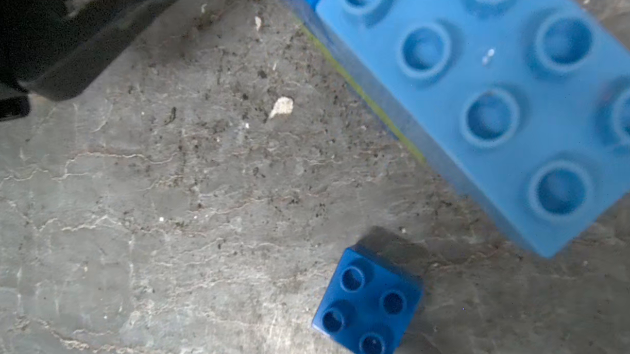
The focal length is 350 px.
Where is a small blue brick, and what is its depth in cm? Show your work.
Pixel: (371, 300)
Endpoints: (346, 348), (388, 265)
Apparent span = √((388 − 346)² + (348 − 265)²) = 93 px
True span ≈ 3.2 cm
Distance = focal length × true span ÷ apparent span = 350 × 3.2 ÷ 93 = 12.0 cm
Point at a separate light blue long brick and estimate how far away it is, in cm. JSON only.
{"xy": [529, 106], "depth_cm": 6.0}
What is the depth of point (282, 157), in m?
0.155
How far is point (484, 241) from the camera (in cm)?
13.6
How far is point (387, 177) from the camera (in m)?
0.144
